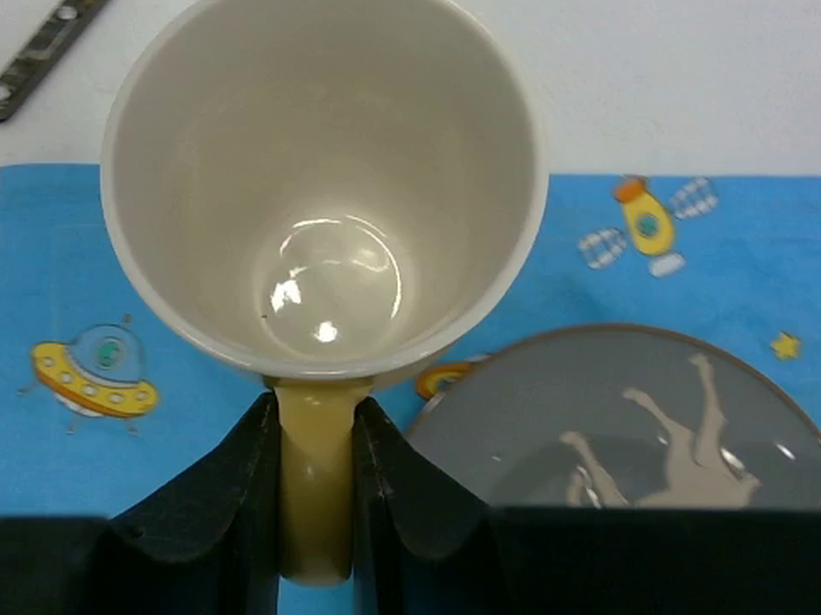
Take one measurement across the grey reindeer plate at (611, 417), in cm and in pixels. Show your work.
Real span: about 16.3 cm
Edges: (426, 412), (810, 421)
Span in pixels = sqrt((810 - 426)^2 + (421 - 412)^2) = 384 px
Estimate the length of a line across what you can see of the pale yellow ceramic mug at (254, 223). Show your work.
Real span: about 6.9 cm
Edges: (105, 140), (456, 337)
Span in pixels = sqrt((456 - 105)^2 + (337 - 140)^2) = 403 px
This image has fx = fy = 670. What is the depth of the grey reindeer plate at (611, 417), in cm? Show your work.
Depth = focal length * real span / span in pixels = 670 * 16.3 / 384 = 28.4 cm
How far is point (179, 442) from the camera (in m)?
0.282
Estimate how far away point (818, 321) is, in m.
0.296
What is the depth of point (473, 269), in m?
0.136
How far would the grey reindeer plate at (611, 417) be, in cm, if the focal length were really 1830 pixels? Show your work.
Depth = focal length * real span / span in pixels = 1830 * 16.3 / 384 = 77.7 cm
